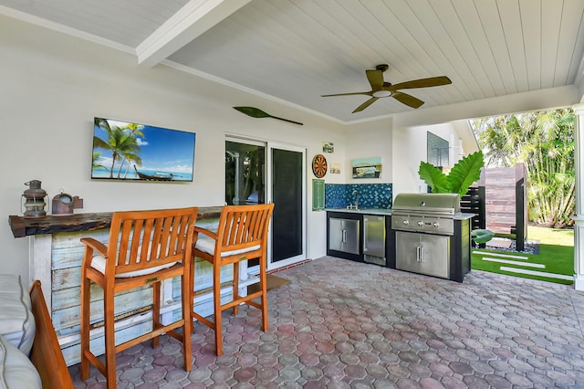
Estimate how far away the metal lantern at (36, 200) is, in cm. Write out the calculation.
Edges: (34, 179), (34, 217)
Actual size ≈ 27.3 cm
Apparent size = 217 - 179 = 38 px
Focal length ≈ 290 px
Depth = focal length · actual size / apparent size = 290 · 27.3 / 38 = 208.3 cm
